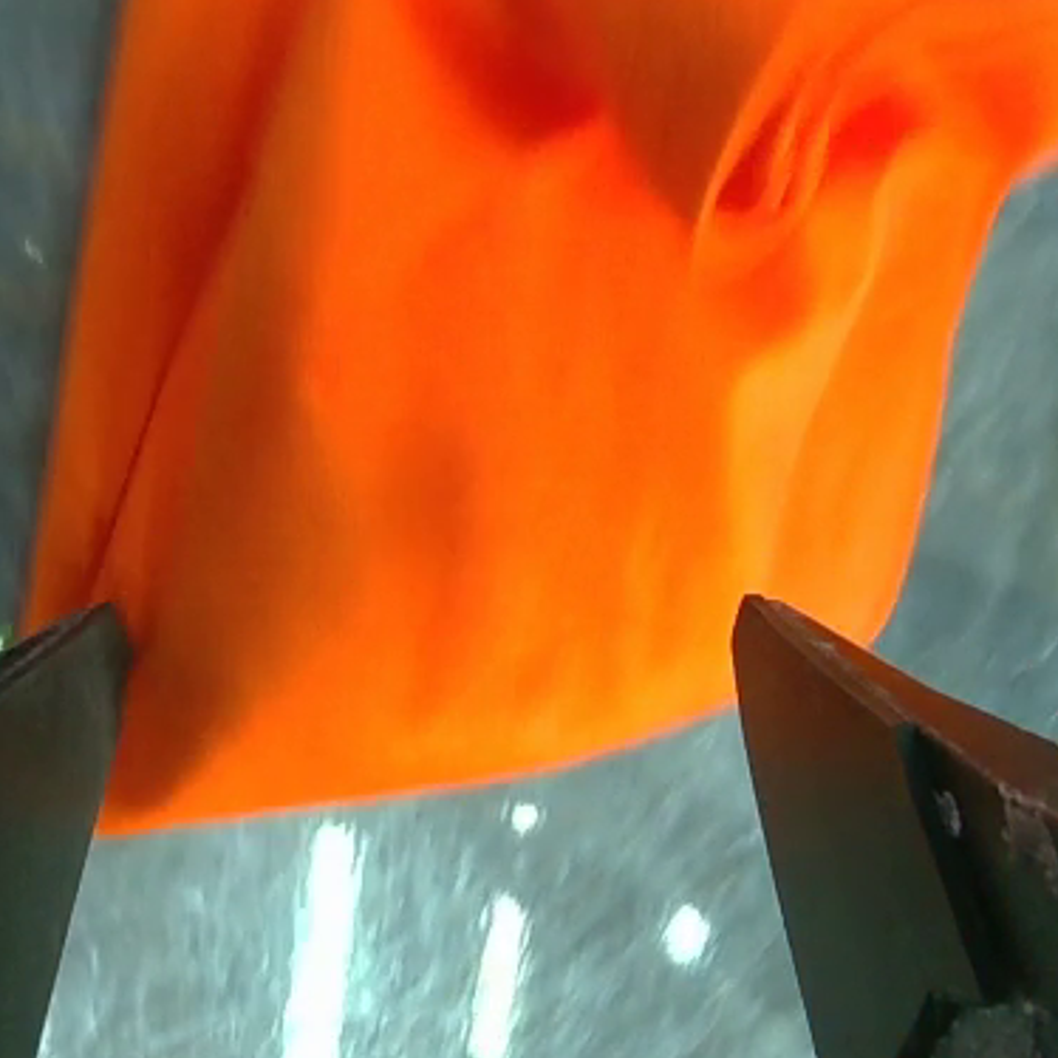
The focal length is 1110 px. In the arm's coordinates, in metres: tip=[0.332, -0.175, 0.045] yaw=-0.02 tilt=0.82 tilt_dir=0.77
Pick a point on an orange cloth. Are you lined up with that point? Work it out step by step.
Orange cloth: pixel (564, 157)
Spot straight below the gripper: (378, 604)
Error right in the image ≈ 0.036 m
Error up in the image ≈ 0.060 m
Image right, in the arm's axes = (cos(yaw), sin(yaw)) = (cos(-0.02), sin(-0.02)) = (1.000, -0.020)
Image up, in the arm's axes = (-sin(yaw), cos(yaw)) = (0.020, 1.000)
Move = error right × image right + error up × image up = 0.036 × (1.000, -0.020) + 0.060 × (0.020, 1.000) = (0.037, 0.059) m
Goal = tip + move = (0.332, -0.175) + (0.037, 0.059) = (0.369, -0.116) m
Distance to move = √(0.037² + 0.059²) = 0.070 m
Lined up (within 0.02 m)? 0.070 ≥ 0.02, so no
